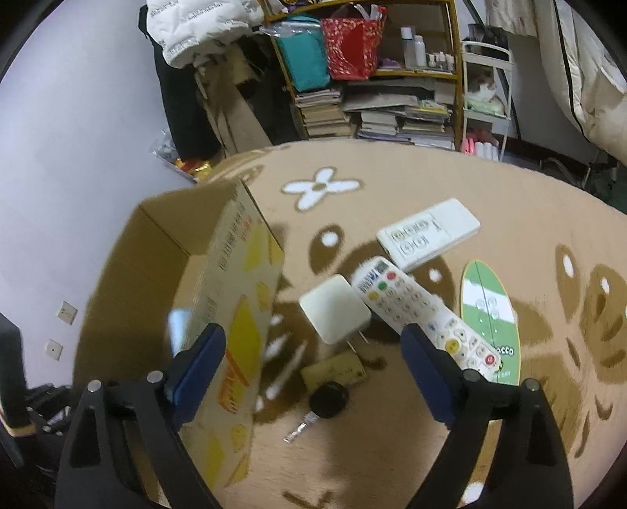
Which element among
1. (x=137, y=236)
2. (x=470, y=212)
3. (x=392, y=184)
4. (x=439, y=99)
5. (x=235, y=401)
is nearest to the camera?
(x=235, y=401)

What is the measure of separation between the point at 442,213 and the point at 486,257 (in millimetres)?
66

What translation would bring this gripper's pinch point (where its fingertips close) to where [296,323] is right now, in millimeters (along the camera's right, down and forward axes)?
(-16, 23, 88)

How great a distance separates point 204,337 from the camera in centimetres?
9.0

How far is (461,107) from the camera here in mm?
634

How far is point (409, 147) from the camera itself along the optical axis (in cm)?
33.7

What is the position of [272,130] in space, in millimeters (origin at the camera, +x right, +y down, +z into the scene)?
(-186, -590, 980)

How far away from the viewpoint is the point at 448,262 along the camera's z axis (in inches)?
8.27

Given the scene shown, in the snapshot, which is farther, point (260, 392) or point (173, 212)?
point (173, 212)

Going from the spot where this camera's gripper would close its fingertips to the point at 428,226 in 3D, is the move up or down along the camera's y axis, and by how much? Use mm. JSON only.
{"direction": "up", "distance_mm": 69}

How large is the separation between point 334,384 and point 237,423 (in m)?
0.083

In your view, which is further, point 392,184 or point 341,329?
point 392,184

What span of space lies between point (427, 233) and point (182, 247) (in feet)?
0.931

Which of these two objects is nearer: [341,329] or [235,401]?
[235,401]

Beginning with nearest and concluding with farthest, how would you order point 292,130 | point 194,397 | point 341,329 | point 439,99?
point 194,397
point 341,329
point 439,99
point 292,130

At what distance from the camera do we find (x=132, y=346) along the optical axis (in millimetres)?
191

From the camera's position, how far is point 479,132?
773 millimetres

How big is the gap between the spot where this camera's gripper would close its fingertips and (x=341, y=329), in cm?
6.3

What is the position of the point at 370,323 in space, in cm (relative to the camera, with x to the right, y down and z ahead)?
(5.0, 5.5, 20.1)

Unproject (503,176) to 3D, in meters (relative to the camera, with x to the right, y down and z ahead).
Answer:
(0.276, -0.121, 0.255)

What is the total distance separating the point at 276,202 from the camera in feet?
1.051

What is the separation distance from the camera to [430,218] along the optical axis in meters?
0.225

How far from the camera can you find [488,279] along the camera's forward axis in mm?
179

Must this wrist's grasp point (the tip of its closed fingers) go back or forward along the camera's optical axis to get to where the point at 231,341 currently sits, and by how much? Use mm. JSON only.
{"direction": "forward", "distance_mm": 26}

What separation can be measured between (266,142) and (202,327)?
1.024 meters

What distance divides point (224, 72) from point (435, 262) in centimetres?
101.2

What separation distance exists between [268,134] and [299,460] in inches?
43.88
